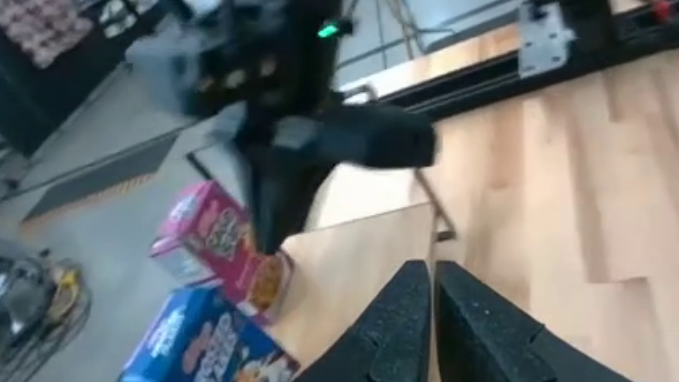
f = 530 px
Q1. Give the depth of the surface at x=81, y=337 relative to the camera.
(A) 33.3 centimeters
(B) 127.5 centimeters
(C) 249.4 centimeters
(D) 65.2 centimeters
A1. (C) 249.4 centimeters

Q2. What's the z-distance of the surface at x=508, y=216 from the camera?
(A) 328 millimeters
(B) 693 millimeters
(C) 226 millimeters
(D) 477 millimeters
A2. (D) 477 millimeters

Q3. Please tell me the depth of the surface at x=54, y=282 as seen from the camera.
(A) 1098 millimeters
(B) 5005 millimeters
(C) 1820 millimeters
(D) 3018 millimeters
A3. (D) 3018 millimeters

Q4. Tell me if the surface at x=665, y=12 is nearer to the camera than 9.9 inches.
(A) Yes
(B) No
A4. (B) No

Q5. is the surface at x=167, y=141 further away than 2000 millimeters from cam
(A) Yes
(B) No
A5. (A) Yes

